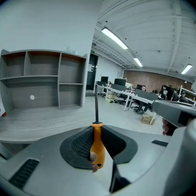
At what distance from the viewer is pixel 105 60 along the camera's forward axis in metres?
3.563

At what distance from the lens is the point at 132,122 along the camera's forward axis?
5.345ft

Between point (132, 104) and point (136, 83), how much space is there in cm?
200.2

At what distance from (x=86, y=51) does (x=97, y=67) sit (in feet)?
10.452

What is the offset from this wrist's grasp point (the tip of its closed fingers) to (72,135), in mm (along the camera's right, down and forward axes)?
(-36, -5, -51)

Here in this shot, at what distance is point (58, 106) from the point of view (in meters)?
0.581

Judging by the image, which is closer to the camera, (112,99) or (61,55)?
(61,55)

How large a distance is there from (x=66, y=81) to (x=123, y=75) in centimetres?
519.8

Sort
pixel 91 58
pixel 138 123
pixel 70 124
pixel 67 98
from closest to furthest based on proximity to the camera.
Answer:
pixel 70 124 < pixel 67 98 < pixel 138 123 < pixel 91 58

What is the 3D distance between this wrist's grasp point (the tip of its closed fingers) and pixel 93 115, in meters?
0.452

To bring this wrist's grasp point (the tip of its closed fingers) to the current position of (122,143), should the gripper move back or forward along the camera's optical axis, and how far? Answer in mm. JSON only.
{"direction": "back", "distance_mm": 56}

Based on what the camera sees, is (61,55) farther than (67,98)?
No

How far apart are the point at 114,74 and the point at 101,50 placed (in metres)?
2.182

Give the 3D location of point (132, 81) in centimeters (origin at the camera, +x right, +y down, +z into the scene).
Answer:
(279.8, -131.5, 422.9)

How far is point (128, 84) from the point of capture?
303.9 centimetres

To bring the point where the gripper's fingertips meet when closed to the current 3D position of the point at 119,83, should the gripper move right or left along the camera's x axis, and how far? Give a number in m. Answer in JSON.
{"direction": "right", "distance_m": 0.951}

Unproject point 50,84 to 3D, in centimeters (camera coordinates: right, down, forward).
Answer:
(-49.2, -14.0, 48.2)

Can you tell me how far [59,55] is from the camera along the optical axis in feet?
1.314

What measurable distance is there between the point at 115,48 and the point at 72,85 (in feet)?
9.980

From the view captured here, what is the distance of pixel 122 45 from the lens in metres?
1.452

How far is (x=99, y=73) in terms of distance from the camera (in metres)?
3.664

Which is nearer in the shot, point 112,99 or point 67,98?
point 67,98

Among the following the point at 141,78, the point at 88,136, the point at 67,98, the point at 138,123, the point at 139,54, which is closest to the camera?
the point at 88,136

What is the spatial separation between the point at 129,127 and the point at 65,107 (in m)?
1.616

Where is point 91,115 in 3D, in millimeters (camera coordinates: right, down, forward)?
(-60, 171, 537)

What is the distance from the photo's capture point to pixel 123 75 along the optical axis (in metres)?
4.745

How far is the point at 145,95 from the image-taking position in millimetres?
1619
